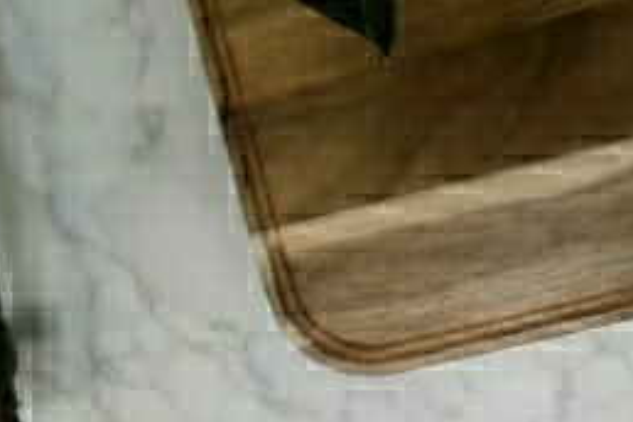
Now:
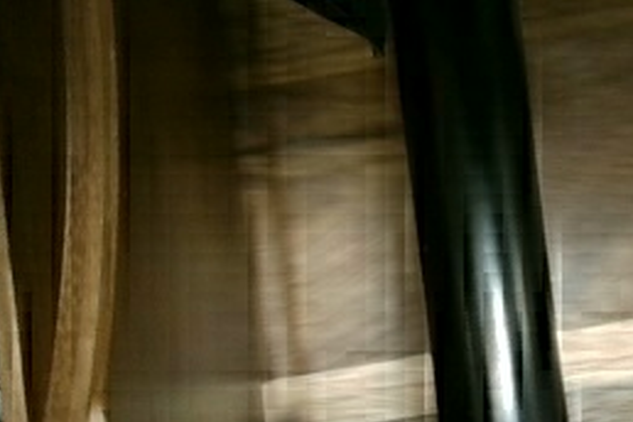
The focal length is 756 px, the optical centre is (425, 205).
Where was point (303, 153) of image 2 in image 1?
[273, 126]
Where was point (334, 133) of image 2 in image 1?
[286, 116]
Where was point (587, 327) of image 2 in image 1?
[412, 193]
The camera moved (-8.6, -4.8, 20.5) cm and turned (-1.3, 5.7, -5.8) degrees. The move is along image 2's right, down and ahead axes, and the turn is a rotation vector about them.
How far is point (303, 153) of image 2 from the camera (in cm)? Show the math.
Same point in image 1: (273, 126)
Lens distortion: small
Corrected for the turn = (273, 126) rotated by (1.3, -5.7, 5.8) degrees = (202, 87)
Shift in x = 202 − 303 = -101 px
Pixels from centre = 202 − 425 = -223 px
Depth = (focal length × move right − pixels from centre × move ahead) / shift = (756 × (-8.6) − (-223) × 20.5) / (-101) = (-6501.6 − (-4571.5)) / (-101) = -1930.1 / (-101) = 19.1 cm
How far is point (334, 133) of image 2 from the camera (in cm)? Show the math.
Same point in image 1: (286, 116)
Lens distortion: small
Corrected for the turn = (286, 116) rotated by (1.3, -5.7, 5.8) degrees = (217, 78)
Shift in x = 217 − 334 = -117 px
Pixels from centre = 217 − 425 = -208 px
Depth = (focal length × move right − pixels from centre × move ahead) / shift = (756 × (-8.6) − (-208) × 20.5) / (-117) = (-6501.6 − (-4264)) / (-117) = -2237.6 / (-117) = 19.1 cm
